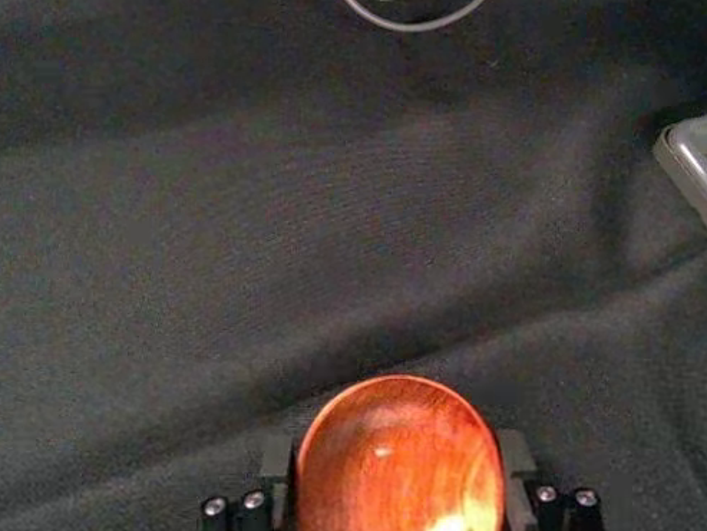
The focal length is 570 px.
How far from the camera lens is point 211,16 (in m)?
0.310

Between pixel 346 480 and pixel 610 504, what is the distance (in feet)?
0.337

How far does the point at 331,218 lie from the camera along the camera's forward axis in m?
0.247

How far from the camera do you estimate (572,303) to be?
22.5 cm

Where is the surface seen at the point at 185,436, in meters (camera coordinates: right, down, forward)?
(-0.060, 0.062, 0.205)

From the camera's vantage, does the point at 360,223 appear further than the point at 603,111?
No

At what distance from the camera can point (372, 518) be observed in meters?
0.156

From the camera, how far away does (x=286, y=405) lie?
21.0 cm

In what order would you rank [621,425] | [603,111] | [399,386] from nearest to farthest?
[399,386] → [621,425] → [603,111]

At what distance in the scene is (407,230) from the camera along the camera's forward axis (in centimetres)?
24.3

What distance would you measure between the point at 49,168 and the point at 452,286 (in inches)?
7.62

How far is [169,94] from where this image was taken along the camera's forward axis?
28.4 centimetres

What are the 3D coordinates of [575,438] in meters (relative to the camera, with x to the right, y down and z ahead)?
(0.081, 0.063, 0.206)

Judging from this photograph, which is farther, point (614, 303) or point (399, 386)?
point (614, 303)

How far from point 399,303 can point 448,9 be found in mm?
177

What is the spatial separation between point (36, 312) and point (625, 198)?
25.2cm

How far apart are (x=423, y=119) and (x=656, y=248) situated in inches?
4.62

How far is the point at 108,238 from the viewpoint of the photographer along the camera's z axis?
24.4cm

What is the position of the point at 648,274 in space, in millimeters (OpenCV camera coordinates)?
(120, 4, 227)

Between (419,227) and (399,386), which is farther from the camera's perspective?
(419,227)

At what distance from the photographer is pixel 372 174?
0.257m

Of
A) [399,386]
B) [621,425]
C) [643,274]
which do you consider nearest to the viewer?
[399,386]

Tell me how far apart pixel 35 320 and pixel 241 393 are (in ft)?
0.300
